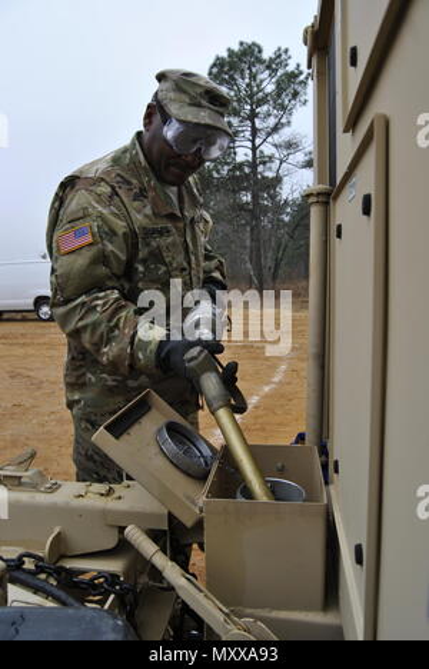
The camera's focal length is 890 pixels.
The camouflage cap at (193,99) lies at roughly 2.35m from the camera.
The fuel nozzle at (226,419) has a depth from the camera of 2.04m.
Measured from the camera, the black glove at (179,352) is 2.14m away.
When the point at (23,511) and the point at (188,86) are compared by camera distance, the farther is the point at (188,86).
